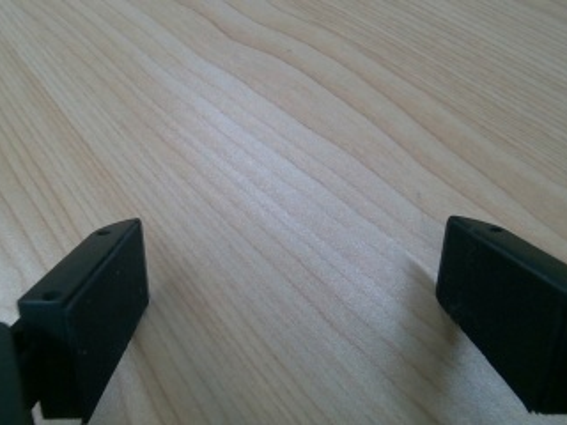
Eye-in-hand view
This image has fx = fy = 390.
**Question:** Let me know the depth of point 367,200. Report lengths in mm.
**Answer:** It's roughly 120 mm from the lens.

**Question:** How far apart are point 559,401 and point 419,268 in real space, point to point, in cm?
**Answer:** It comes to 4.7 cm.

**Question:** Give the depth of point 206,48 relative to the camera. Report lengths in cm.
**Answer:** Maybe 14.9 cm.

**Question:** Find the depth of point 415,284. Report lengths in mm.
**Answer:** It's roughly 108 mm from the lens.

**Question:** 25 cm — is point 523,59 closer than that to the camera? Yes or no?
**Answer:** Yes

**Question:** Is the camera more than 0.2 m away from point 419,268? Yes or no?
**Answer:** No

